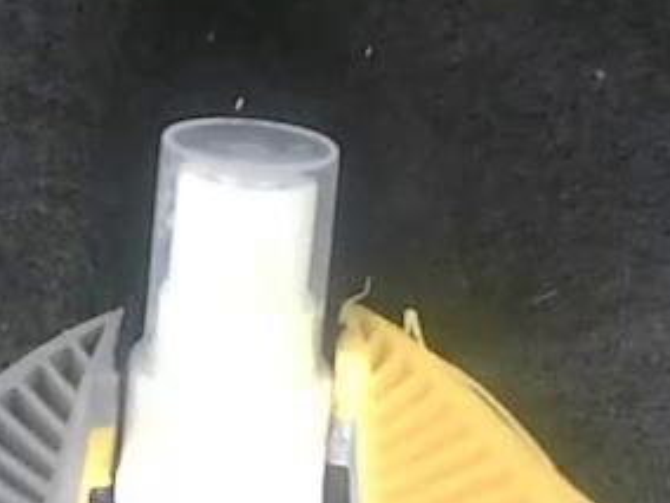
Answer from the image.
Give me the range from the camera to point column 668, row 157.
A: 12.1 centimeters B: 55.4 centimeters C: 25.8 centimeters
-> A
Distance between point column 668, row 157 and point column 251, row 381 please
A: 5.2 centimeters B: 0.9 centimeters C: 2.9 centimeters D: 1.6 centimeters
-> A
Guess how far point column 86, row 1 is from the lens.
A: 17.1 centimeters B: 11.1 centimeters
-> B
